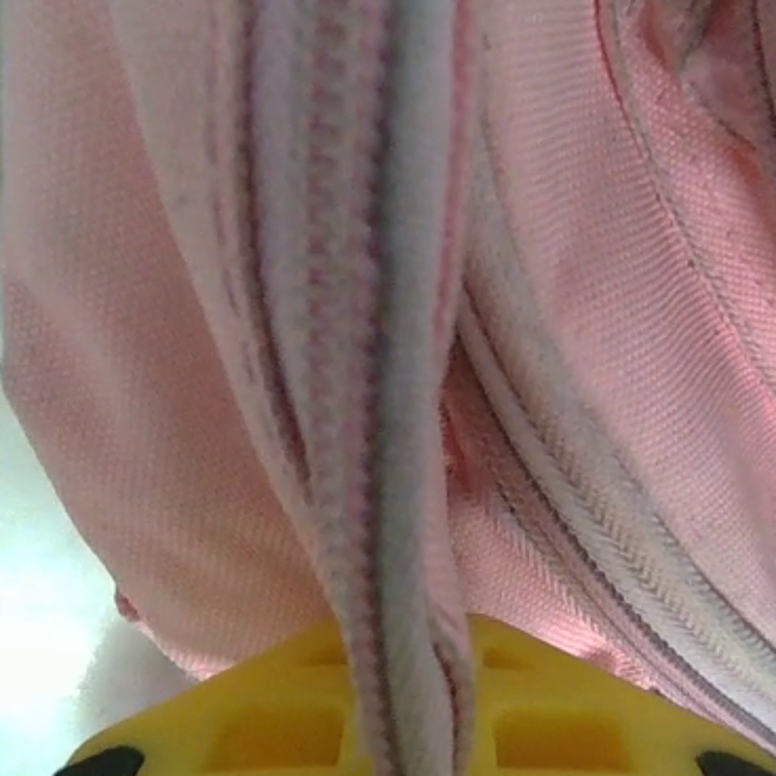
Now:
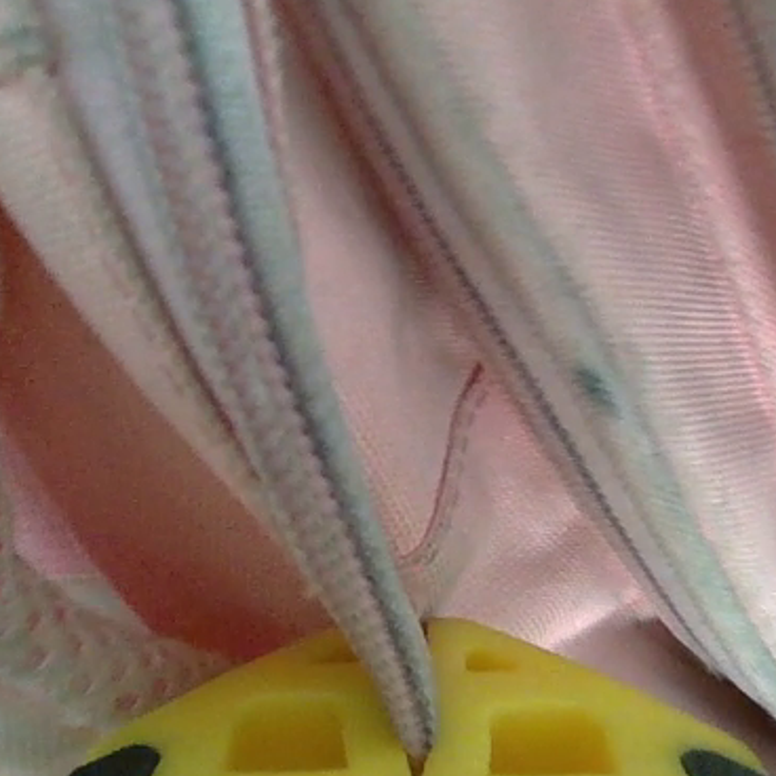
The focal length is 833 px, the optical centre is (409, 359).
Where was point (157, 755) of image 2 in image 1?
on the gripper
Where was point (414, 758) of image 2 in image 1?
on the gripper
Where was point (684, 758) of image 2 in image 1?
on the gripper
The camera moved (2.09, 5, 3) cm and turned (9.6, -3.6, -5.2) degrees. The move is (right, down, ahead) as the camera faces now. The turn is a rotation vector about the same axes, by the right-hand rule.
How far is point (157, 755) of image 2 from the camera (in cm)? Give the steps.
In image 1: it moves with the camera, so can't triangulate
Depth ≈ 6.3 cm
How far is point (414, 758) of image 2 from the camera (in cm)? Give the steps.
In image 1: it moves with the camera, so can't triangulate
Depth ≈ 6.4 cm
